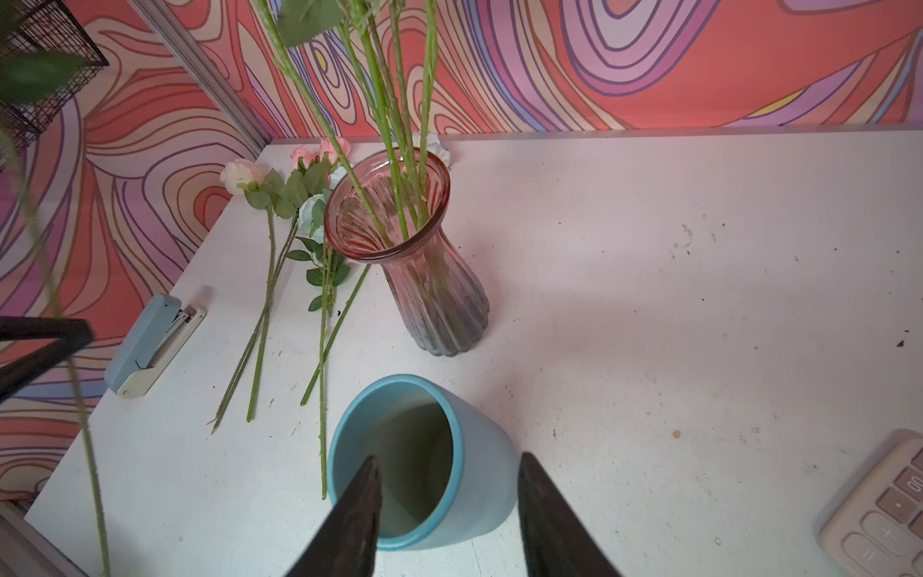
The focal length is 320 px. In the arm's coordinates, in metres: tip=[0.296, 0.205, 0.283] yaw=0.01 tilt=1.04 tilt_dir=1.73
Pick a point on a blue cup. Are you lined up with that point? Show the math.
Blue cup: at (456, 461)
Going straight down, the gripper lands at: (489, 486)
Gap right in the image ≈ -0.009 m
Gap up in the image ≈ 0.008 m
Image right, in the arm's axes = (cos(yaw), sin(yaw)) = (cos(0.01), sin(0.01)) = (1.000, 0.010)
Image up, in the arm's axes = (-sin(yaw), cos(yaw)) = (-0.010, 1.000)
Move = gap right × image right + gap up × image up = -0.009 × (1.000, 0.010) + 0.008 × (-0.010, 1.000) = (-0.009, 0.008) m
Target = tip + move = (0.296, 0.205) + (-0.009, 0.008) = (0.287, 0.213) m
Distance to move = √((-0.009)² + 0.008²) = 0.012 m
Lined up (within 0.02 m)? 0.012 < 0.02, so yes
